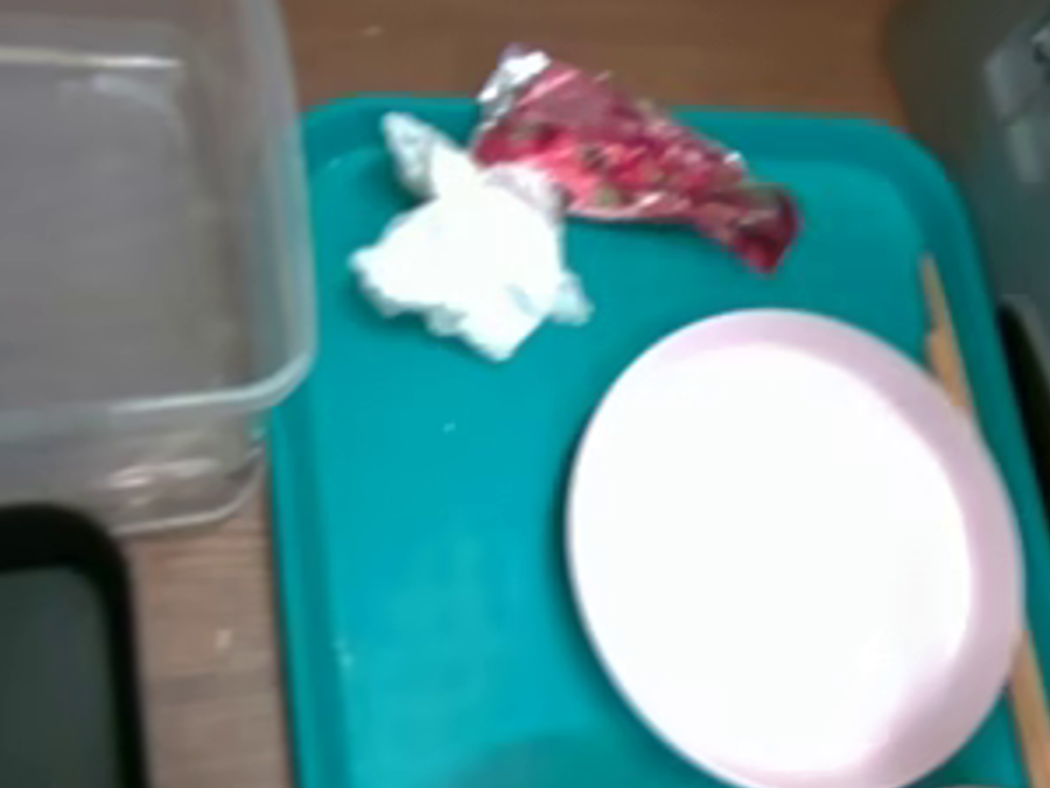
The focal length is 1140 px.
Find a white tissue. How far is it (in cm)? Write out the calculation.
Position in the image: (463, 267)
Opposite edges: (439, 331), (508, 166)
Apparent span = √((508 - 439)² + (331 - 166)²) = 179 px
True span ≈ 6.6 cm
Depth = focal length × true span / apparent span = 1140 × 6.6 / 179 = 42.0 cm
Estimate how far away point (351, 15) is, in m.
0.455
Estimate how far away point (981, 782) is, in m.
0.442
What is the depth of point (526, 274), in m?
0.412
